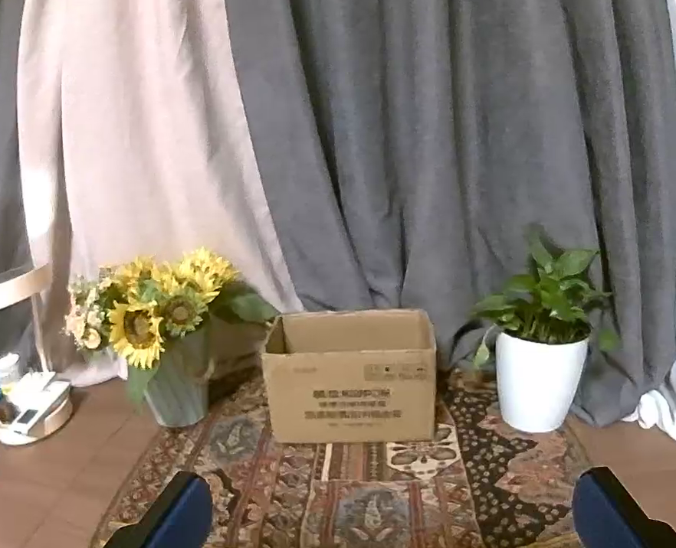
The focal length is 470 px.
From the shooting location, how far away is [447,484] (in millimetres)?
541

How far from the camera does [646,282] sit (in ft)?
1.803

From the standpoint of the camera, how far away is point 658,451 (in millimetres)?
535

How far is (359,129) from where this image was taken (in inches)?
27.00

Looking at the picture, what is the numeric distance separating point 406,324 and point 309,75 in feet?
1.374

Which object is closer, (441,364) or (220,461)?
(220,461)

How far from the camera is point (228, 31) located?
0.728 metres

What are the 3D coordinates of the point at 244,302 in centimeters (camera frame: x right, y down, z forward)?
(-15.3, 4.5, 76.5)

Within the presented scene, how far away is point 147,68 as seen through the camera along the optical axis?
713 mm

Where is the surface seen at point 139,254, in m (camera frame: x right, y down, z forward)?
(-0.354, -0.043, 0.794)

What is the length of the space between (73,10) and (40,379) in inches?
27.37

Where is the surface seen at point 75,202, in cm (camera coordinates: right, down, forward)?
(-48.8, -14.7, 77.8)

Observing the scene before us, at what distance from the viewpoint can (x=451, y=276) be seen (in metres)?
0.716

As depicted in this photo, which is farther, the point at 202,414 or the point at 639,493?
the point at 202,414

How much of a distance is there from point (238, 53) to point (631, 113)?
60.5 cm

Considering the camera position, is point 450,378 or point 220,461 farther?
point 450,378

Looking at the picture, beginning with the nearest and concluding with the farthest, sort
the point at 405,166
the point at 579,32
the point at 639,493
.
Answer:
the point at 639,493 → the point at 579,32 → the point at 405,166

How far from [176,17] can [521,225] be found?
64.5 centimetres

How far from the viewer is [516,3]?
0.559 m

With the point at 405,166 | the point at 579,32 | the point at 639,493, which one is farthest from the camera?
the point at 405,166

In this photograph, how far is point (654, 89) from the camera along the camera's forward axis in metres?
0.491

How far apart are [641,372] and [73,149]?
1.008 metres

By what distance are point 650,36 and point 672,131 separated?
5.43 inches
